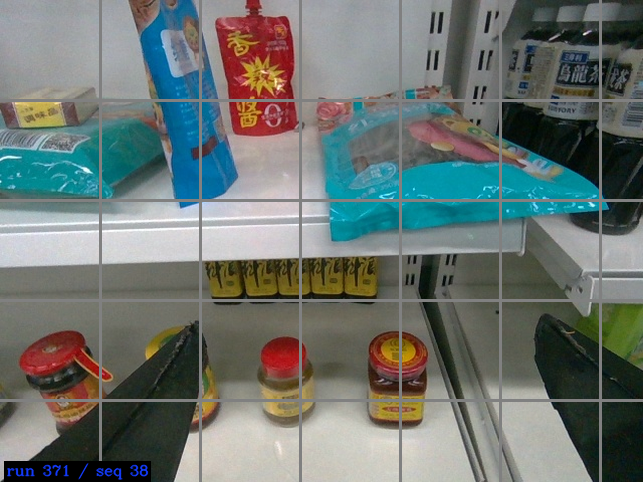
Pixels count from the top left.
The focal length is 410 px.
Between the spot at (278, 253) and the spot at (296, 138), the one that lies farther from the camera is the spot at (296, 138).
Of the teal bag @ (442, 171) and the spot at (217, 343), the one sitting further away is the spot at (217, 343).
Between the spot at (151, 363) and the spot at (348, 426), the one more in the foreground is the spot at (151, 363).
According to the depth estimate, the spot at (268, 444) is 49cm from the camera.
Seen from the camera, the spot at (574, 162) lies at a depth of 45cm.
